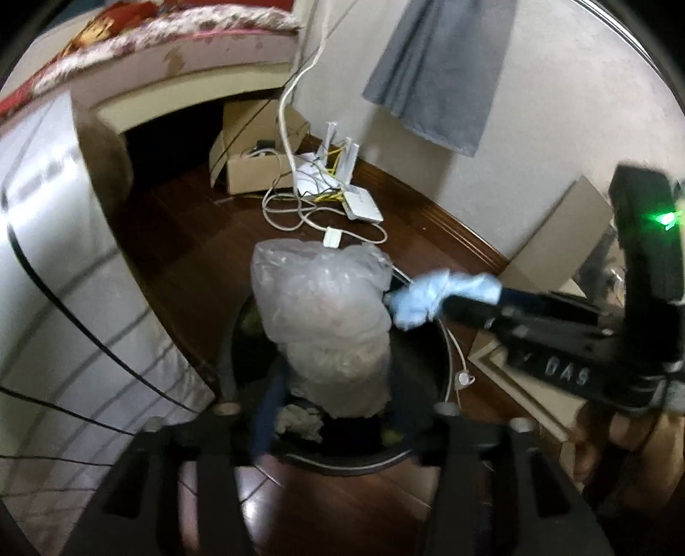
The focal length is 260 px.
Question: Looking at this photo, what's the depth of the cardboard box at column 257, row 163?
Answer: 631 millimeters

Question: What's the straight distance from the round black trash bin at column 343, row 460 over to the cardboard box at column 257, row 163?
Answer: 697 millimeters

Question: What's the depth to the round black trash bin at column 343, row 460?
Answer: 185 millimeters

